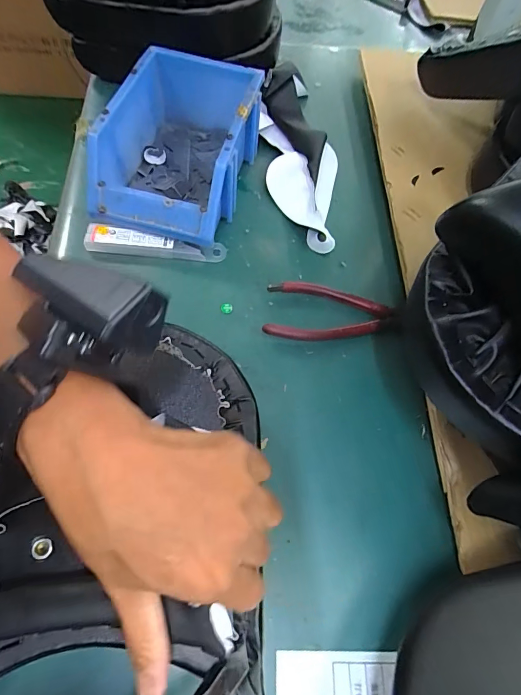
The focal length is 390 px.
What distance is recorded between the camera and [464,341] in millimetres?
222

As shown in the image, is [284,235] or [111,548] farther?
[284,235]

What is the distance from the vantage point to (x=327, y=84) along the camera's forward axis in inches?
20.45

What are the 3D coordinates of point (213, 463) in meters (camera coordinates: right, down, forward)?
(-0.022, 0.055, 0.184)

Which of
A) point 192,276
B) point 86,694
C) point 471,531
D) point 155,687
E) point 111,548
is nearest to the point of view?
point 111,548

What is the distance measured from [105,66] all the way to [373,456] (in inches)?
20.33

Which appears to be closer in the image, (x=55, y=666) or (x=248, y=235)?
(x=55, y=666)

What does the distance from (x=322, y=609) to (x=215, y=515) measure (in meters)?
0.139

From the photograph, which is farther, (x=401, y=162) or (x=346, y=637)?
(x=401, y=162)

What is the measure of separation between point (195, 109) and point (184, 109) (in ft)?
0.042

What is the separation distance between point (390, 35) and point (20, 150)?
5.055 feet

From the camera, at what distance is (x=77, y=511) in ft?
0.516

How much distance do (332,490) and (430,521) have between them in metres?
0.070

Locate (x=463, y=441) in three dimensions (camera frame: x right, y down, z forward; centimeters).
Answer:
(15.5, 7.2, 30.2)

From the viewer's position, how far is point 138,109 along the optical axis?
1.300ft

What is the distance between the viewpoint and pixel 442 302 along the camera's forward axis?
233 mm

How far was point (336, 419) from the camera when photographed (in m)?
0.315

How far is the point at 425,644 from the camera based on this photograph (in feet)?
0.713

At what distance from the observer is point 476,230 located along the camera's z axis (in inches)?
8.31

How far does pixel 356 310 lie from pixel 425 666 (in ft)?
0.824

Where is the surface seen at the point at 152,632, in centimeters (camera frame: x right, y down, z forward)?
(-5.0, 13.2, 17.9)

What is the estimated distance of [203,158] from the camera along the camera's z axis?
0.433 meters

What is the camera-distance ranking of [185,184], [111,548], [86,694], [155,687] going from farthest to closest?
1. [185,184]
2. [86,694]
3. [155,687]
4. [111,548]
